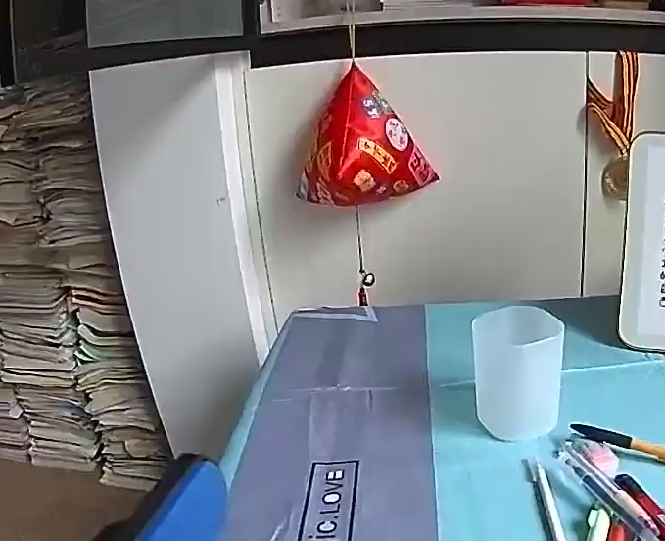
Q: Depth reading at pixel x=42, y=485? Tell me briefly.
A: Somewhere near 127.9 centimetres.
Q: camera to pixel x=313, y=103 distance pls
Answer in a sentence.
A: That's 89.6 centimetres.
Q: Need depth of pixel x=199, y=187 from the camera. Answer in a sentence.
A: It's 91.7 centimetres away.
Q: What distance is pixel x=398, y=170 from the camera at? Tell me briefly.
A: 82.0 centimetres, roughly.
